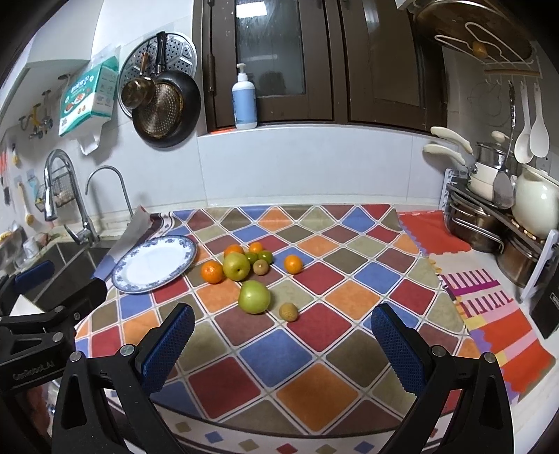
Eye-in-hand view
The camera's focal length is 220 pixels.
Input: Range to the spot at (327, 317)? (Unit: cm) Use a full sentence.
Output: The spot at (327, 317) has a depth from the camera of 29.7 cm.
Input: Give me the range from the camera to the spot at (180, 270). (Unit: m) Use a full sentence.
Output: The spot at (180, 270) sits 0.388 m from the camera.
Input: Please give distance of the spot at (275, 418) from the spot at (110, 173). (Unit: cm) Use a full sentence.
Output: The actual distance between the spot at (275, 418) and the spot at (110, 173) is close to 82.2 cm.
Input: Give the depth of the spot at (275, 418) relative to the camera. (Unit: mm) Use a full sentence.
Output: Along the camera's viewing axis, the spot at (275, 418) is 170 mm out.
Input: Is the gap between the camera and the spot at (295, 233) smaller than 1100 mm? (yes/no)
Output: Yes.
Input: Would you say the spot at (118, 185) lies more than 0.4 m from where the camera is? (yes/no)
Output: Yes.
